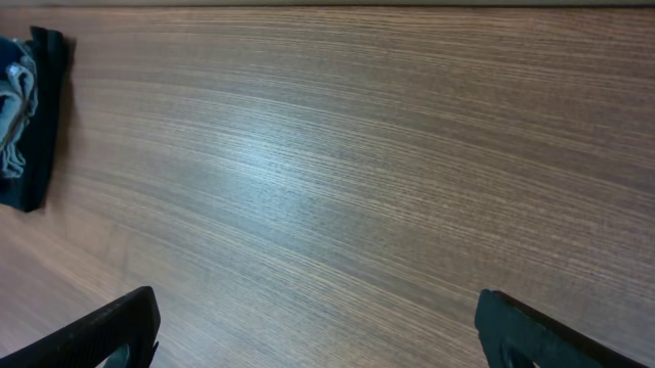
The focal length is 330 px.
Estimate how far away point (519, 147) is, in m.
0.237
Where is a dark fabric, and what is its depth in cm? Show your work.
Pixel: (24, 189)
Edges: (19, 209), (54, 31)
Span in pixels = sqrt((54 - 19)^2 + (209 - 31)^2) = 181 px
Actual span: about 26.2 cm
Distance = focal length * actual span / span in pixels = 330 * 26.2 / 181 = 47.8 cm
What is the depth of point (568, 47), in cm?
23.1
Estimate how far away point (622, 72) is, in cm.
21.7
